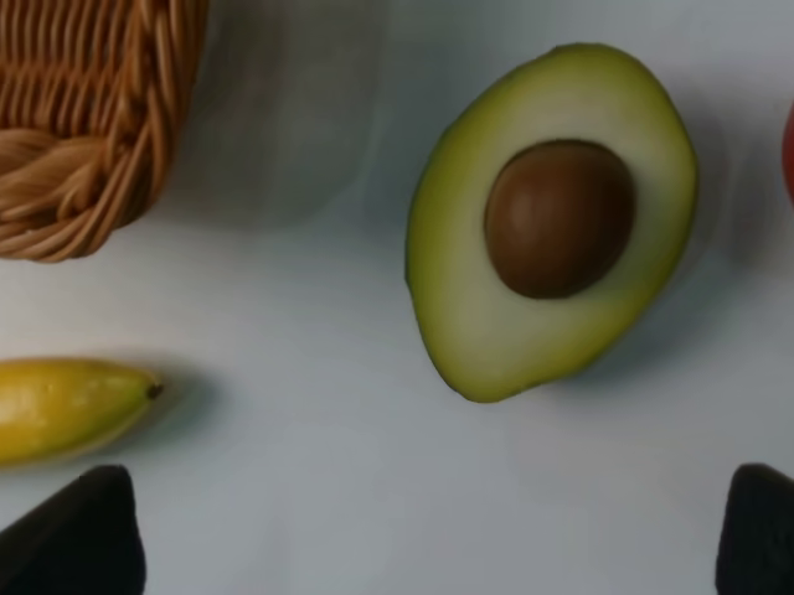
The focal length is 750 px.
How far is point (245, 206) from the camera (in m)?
0.234
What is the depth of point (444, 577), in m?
0.243
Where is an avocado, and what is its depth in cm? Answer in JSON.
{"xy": [552, 210], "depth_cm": 17.3}
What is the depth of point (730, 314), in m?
0.208
